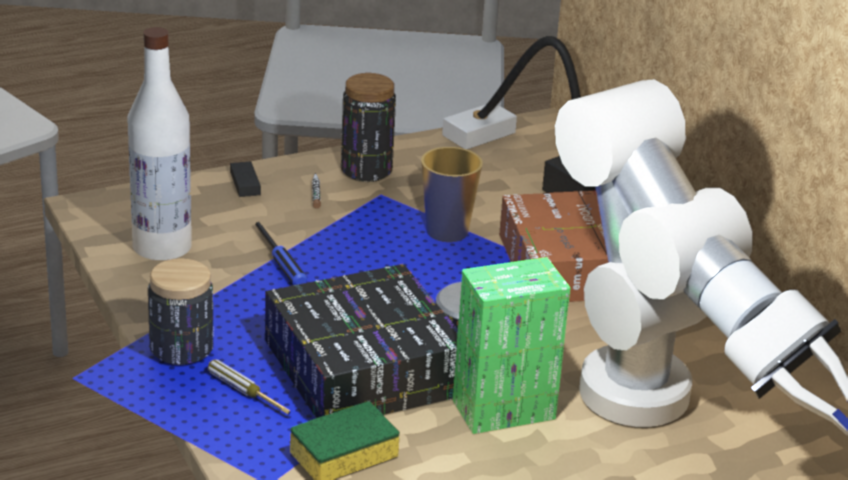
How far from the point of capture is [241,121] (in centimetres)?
405.3

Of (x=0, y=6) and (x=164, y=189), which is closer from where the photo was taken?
(x=164, y=189)

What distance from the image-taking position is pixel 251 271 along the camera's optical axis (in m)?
2.242

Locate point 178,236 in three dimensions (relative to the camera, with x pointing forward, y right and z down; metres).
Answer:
(2.247, -0.313, -0.004)

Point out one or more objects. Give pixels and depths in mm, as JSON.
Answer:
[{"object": "jar", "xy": [180, 311], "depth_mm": 2013}, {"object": "screwdriver", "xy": [241, 383], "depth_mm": 2010}]

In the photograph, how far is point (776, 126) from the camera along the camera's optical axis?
2178mm

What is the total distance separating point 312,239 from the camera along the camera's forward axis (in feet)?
7.600

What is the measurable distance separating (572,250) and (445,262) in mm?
177

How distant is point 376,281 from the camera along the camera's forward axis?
210.2 cm

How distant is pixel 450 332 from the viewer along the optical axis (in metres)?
2.017

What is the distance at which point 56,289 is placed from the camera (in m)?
3.143

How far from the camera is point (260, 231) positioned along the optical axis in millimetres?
2306

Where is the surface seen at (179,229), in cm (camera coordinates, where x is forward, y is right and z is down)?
(224.3, -31.1, -1.3)

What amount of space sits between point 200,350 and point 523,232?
0.451 meters

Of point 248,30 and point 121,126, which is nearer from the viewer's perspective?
point 121,126

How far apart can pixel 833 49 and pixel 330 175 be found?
0.750m

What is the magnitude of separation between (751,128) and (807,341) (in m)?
0.496

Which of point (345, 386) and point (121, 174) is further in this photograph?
point (121, 174)
